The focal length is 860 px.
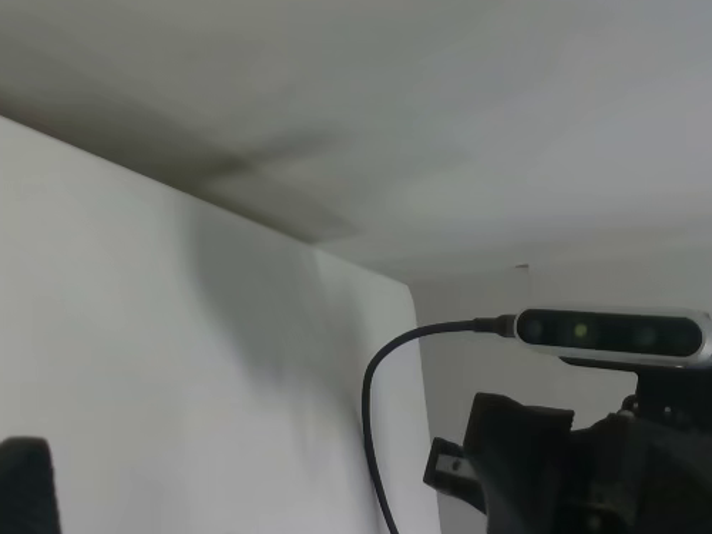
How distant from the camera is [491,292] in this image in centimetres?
85.6

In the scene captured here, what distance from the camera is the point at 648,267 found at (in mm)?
812

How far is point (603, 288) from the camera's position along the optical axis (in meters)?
0.820

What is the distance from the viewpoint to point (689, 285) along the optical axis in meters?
0.801

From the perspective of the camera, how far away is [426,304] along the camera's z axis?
0.875m

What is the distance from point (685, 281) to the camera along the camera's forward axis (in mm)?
803

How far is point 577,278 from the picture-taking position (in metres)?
0.826
